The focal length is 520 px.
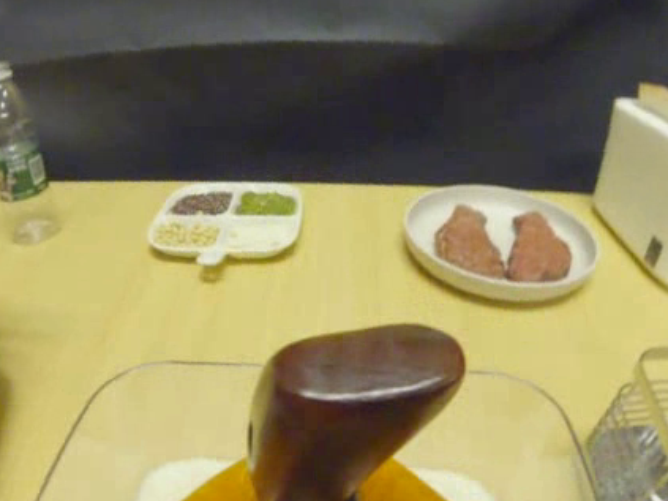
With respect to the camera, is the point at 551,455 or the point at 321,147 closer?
the point at 551,455

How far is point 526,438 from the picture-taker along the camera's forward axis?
0.961 feet

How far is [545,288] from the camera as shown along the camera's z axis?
41.7 cm

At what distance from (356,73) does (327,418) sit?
27.28 inches

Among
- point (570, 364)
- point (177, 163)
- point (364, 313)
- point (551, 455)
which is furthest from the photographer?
point (177, 163)

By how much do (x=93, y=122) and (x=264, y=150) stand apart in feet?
0.89

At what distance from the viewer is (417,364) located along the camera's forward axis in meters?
0.07

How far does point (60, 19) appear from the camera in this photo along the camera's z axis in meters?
0.60

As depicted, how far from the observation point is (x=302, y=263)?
488 millimetres

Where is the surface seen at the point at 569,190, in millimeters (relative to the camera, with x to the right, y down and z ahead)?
(400, -114, 789)

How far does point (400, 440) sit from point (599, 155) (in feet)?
2.75

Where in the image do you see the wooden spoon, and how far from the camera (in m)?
(341, 416), 0.070 m

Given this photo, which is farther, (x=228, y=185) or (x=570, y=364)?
(x=228, y=185)

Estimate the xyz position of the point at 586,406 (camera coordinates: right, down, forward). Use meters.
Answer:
(0.184, 0.127, 0.318)

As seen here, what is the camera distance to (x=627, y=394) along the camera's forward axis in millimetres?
245

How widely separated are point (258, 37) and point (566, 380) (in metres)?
0.61

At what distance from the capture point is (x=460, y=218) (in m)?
0.55

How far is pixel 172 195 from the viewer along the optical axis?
0.59 m
